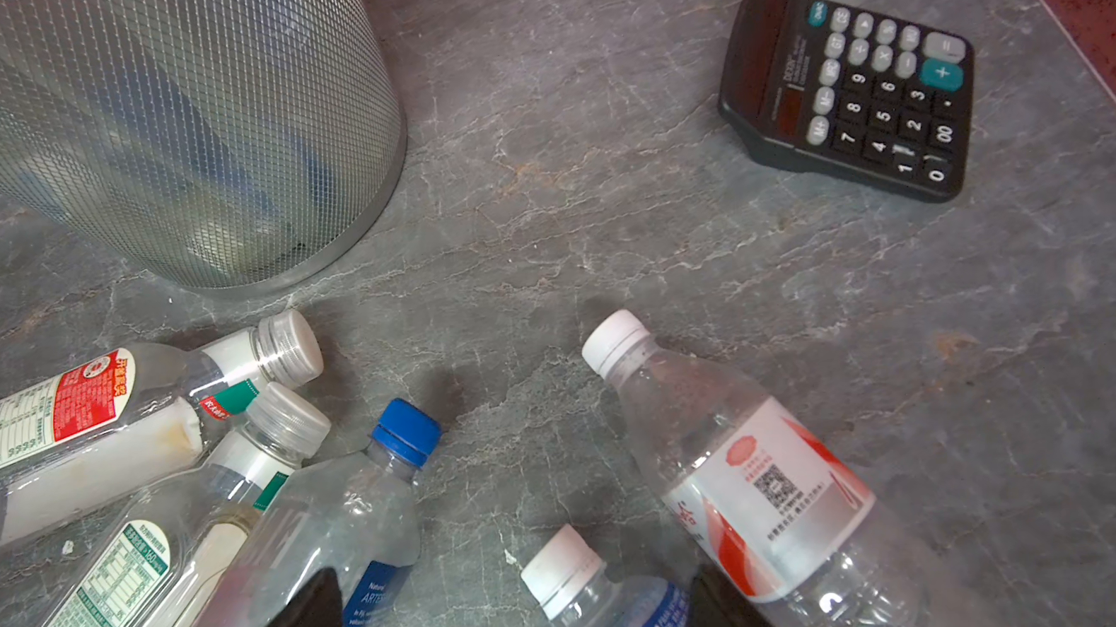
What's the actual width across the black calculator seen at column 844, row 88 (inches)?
5.7 in
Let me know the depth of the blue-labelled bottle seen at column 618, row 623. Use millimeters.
180 mm
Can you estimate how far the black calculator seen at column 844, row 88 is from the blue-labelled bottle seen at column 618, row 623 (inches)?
12.0 in
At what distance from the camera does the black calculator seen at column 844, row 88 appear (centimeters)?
28.5 cm
